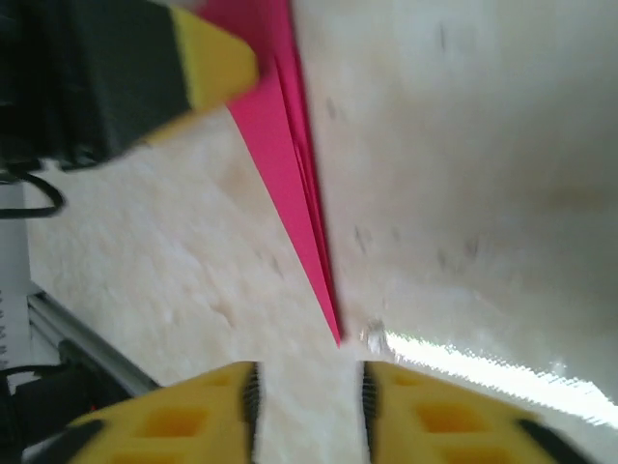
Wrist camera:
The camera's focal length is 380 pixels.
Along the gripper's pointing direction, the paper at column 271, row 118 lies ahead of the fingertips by 124 millimeters.
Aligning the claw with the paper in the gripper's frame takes 18 millimeters left and 43 millimeters up.
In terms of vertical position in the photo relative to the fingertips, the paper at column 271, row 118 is further up.
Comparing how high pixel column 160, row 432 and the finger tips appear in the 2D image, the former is lower.
